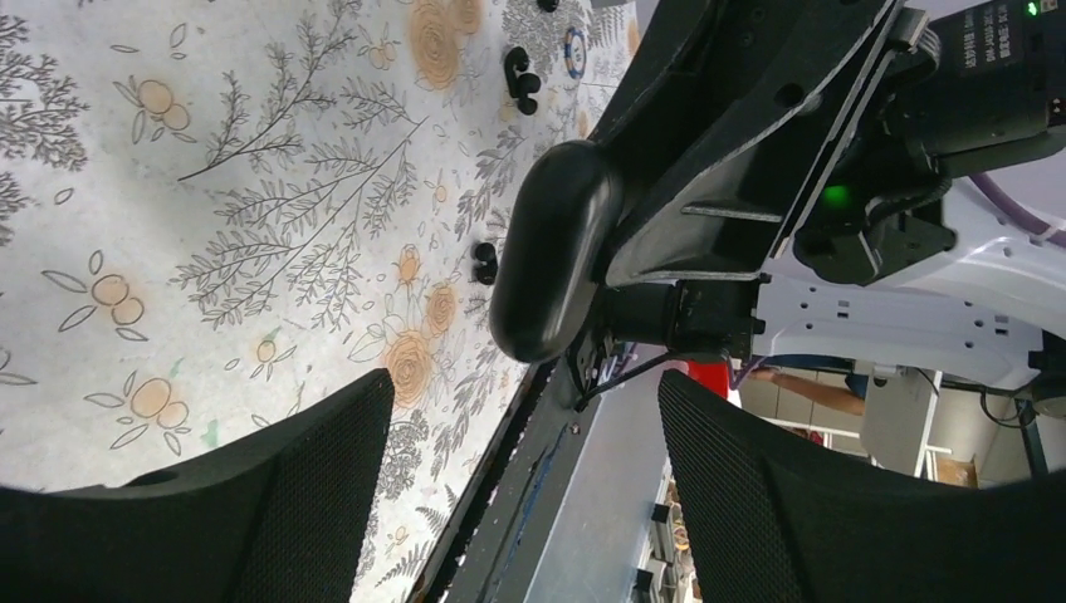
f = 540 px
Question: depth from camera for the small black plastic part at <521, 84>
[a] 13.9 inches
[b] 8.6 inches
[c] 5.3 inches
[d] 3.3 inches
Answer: [a] 13.9 inches

